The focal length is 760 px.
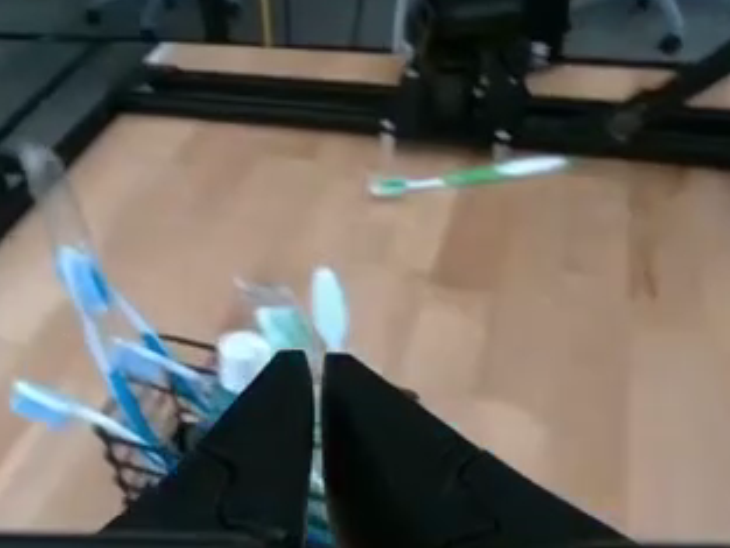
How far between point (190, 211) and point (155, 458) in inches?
13.35

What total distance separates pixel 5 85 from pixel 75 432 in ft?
8.820

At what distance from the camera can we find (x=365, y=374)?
98 mm

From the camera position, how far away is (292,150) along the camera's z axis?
75.6cm

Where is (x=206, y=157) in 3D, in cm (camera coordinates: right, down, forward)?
(-16.2, -11.8, 74.9)

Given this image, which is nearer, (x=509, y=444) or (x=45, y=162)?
(x=45, y=162)

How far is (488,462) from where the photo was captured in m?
0.075

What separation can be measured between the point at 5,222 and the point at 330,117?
338mm

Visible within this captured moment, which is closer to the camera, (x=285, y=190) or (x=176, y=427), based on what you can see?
(x=176, y=427)

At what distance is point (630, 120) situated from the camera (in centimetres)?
70.7

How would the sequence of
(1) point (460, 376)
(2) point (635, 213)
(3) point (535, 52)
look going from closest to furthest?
1. (1) point (460, 376)
2. (2) point (635, 213)
3. (3) point (535, 52)

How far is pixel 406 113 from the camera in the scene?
750 millimetres

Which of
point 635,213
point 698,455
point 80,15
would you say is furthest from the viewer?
point 80,15

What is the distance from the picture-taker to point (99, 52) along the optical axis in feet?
9.571

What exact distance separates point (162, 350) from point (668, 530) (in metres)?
0.298

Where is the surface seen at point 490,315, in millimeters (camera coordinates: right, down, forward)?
(90, 31, 580)

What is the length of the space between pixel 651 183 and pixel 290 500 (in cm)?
69.1

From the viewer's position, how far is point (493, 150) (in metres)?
0.740

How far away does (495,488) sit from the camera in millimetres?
70

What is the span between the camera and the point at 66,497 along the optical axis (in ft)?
1.501

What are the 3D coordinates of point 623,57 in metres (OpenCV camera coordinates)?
(0.859, -0.736, 2.696)

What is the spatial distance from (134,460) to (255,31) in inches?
103.82
